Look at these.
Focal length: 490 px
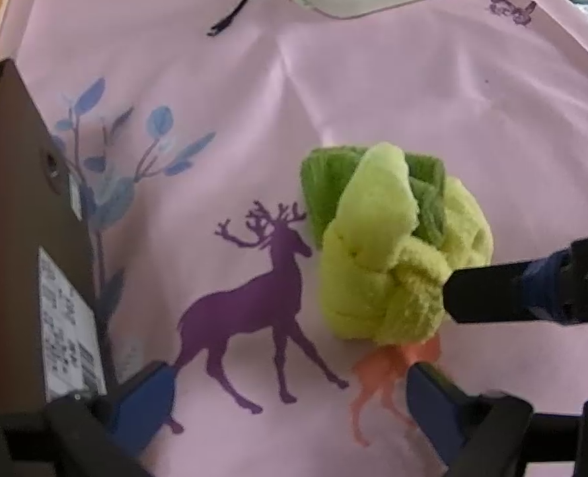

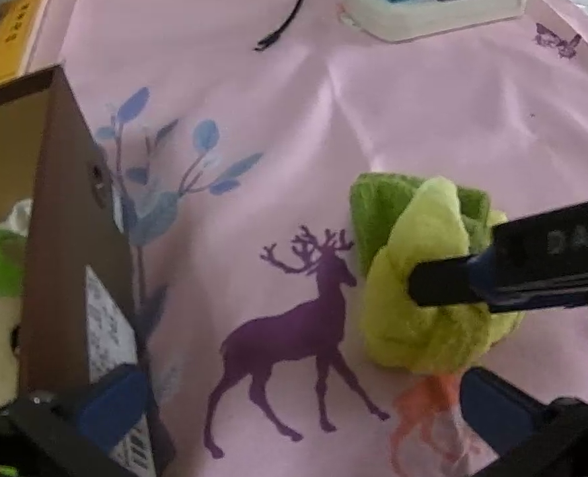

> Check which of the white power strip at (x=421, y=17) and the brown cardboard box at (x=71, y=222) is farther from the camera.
white power strip
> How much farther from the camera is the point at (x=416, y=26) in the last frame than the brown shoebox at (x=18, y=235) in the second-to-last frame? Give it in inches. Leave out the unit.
8.0
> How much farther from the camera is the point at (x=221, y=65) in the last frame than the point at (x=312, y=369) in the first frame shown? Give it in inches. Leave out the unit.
6.3
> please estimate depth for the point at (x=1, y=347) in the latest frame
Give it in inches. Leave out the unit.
5.8
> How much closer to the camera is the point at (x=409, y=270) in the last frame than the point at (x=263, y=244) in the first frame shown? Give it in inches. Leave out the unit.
3.0
